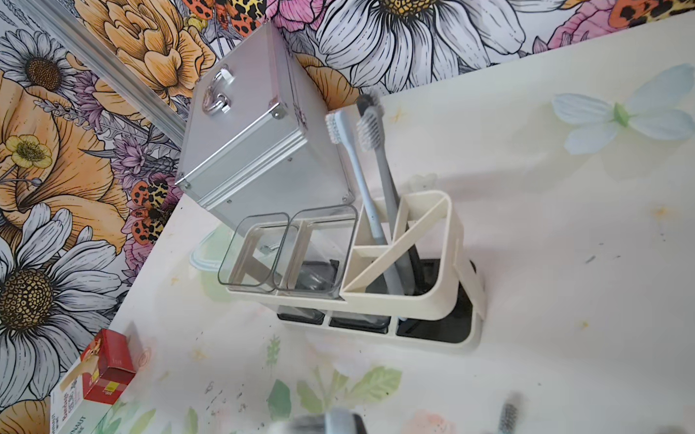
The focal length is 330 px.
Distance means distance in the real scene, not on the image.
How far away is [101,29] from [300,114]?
0.54 metres

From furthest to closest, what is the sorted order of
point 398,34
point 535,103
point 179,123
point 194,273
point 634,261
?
point 179,123 → point 194,273 → point 398,34 → point 535,103 → point 634,261

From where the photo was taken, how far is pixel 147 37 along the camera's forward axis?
0.62 m

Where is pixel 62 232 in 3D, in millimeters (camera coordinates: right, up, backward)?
(-556, -29, -609)

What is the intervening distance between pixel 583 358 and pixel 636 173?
159 millimetres

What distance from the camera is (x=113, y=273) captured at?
67.3cm

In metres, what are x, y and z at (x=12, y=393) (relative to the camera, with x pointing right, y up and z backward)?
(-0.600, -0.294, -0.534)

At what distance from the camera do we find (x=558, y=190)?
32.1cm

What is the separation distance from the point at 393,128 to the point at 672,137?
0.940 ft

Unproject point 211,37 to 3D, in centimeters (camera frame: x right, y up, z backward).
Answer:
(-23.4, 28.3, -57.1)

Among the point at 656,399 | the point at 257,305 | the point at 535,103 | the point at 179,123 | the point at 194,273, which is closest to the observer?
the point at 656,399

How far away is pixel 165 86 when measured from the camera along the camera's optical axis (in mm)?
716

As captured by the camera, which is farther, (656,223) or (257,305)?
(257,305)

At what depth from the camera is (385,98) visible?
531 millimetres

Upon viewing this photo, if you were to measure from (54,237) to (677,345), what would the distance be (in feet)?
2.85

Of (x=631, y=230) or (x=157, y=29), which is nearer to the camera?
(x=631, y=230)

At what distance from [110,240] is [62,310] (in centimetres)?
15.2

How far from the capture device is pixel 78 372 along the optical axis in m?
0.50

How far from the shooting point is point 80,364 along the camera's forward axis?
1.654ft

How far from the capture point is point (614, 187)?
299 mm

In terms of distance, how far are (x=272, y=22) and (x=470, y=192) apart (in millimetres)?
368

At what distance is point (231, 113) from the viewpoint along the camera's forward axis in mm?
393
